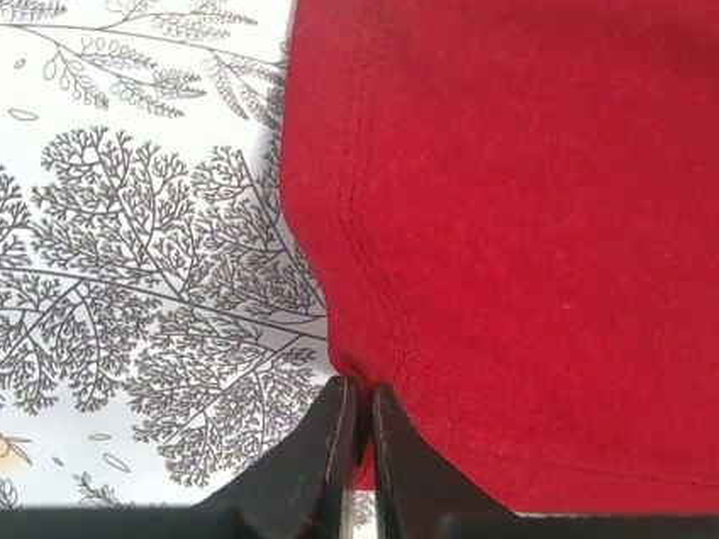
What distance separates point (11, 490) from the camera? roughly 19.0 cm
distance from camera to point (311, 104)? roughly 17.7 cm
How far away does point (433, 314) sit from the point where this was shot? roughly 19.8 cm
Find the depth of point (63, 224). roughly 17.4 cm
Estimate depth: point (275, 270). roughly 18.6 cm
